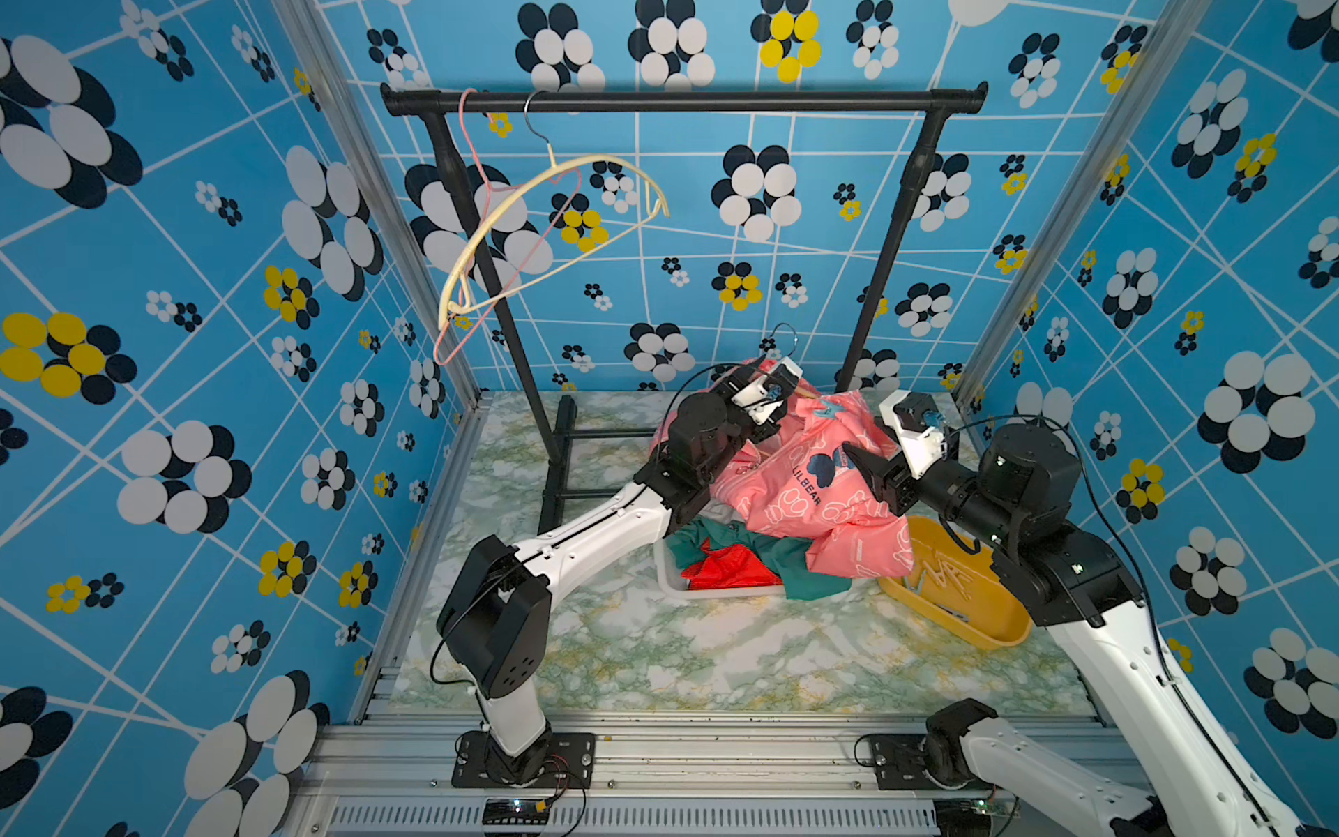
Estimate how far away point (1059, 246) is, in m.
0.94
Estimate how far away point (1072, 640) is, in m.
0.43
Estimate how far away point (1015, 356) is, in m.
1.08
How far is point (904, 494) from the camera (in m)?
0.57
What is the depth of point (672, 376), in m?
1.24
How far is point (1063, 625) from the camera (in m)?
0.44
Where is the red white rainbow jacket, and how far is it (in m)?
(731, 567), 0.843 m
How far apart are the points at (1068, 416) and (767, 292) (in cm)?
60.2
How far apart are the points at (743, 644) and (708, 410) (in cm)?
47.3
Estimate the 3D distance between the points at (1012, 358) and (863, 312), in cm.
50.4
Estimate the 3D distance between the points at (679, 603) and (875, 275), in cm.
62.3
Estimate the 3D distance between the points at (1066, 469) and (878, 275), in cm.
41.5
